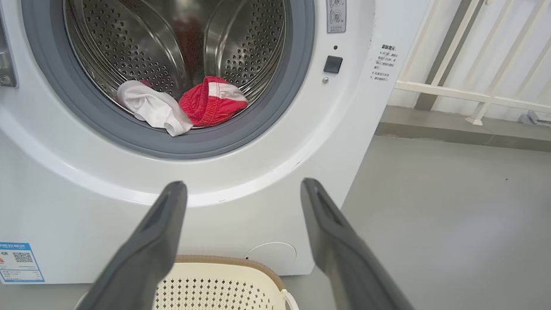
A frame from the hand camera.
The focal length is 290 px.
- Compute the depth of the surface at <199, 176> in camera coordinates. Use cm. Return JSON.
- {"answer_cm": 44.7}
- how far away is the surface at <67, 36> from the camera in this shot
Use cm. Return JSON.
- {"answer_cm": 32.4}
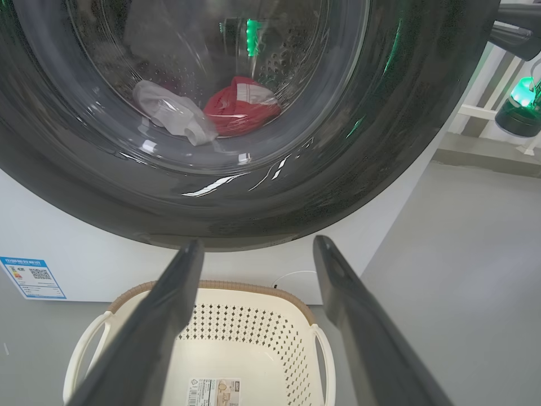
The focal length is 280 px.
- Compute the depth of the surface at <465, 166> in camera coordinates. Use cm. Return JSON.
- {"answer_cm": 132.6}
- how far away is the surface at <506, 388> from the camera in this shot
Use cm. Return JSON.
- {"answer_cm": 52.1}
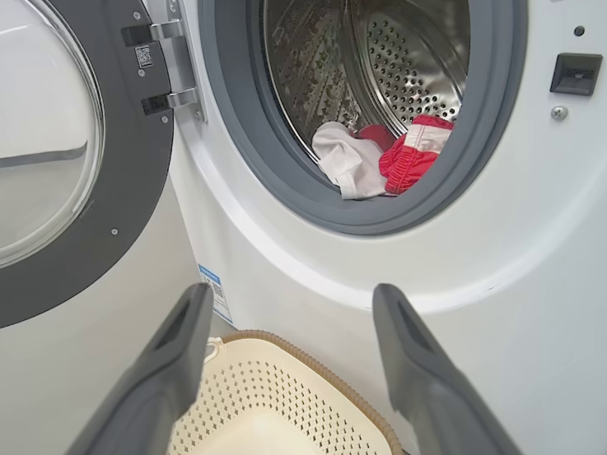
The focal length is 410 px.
- Compute the depth of the basket at <317, 371> in camera coordinates. Use cm. Return JSON.
- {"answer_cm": 47.9}
- how far away is the surface at <562, 90> from the camera in this shot
Use cm. Return JSON.
- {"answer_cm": 24.4}
